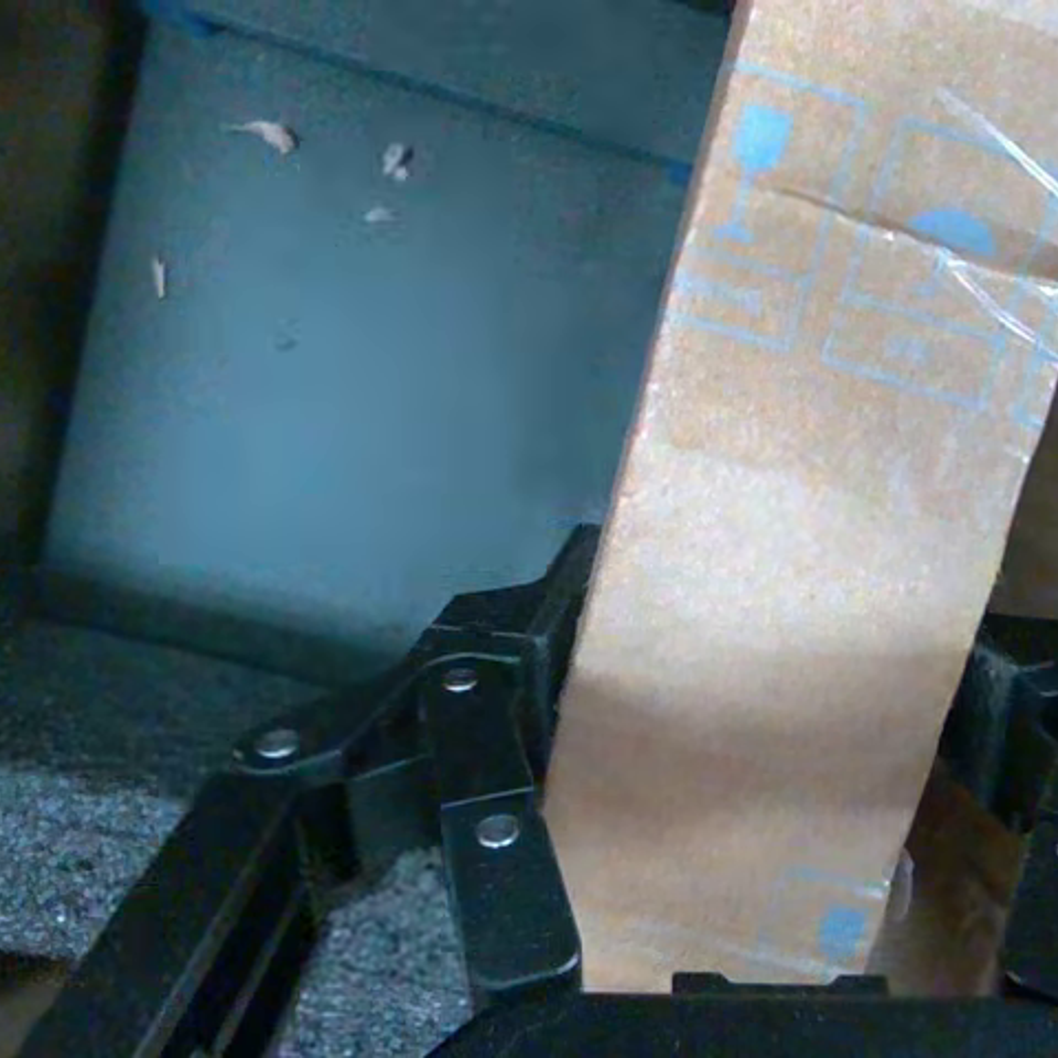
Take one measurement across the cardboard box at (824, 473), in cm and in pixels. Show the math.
True size ≈ 4.9 cm
Endpoints: (639, 408), (1003, 536)
Size in pixels = √((1003 - 639)² + (536 - 408)²) = 386 px
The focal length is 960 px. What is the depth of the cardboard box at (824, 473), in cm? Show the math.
Depth = focal length × true size / size in pixels = 960 × 4.9 / 386 = 12.2 cm
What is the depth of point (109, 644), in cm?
28.3
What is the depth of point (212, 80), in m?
0.277
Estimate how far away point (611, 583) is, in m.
0.123
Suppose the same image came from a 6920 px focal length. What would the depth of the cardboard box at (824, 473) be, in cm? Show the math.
Depth = focal length × true size / size in pixels = 6920 × 4.9 / 386 = 87.8 cm
